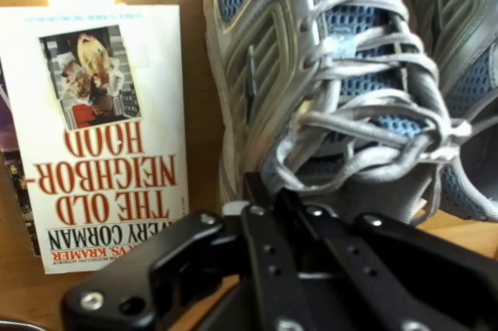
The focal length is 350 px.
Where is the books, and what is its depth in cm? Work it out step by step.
Location: (100, 144)
Edges: (17, 141), (184, 132)
Size in the image = sqrt((184 - 17)**2 + (141 - 132)**2) = 167 px
Actual size ~ 10.4 cm
Depth = focal length * actual size / size in the image = 350 * 10.4 / 167 = 21.8 cm
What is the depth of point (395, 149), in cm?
13.5
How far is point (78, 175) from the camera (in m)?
0.233
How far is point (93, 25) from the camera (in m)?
0.204
